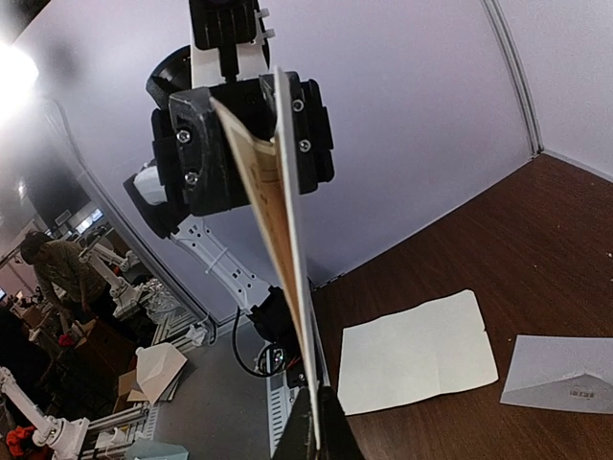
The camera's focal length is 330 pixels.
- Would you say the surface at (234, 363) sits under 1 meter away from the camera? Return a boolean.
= True
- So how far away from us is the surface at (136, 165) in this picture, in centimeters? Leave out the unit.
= 62.1
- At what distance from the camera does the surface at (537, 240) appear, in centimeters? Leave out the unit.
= 50.4
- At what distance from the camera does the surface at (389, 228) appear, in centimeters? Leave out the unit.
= 77.5
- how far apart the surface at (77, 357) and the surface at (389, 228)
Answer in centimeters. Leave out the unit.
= 292.3
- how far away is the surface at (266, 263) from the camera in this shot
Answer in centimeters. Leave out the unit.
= 76.5
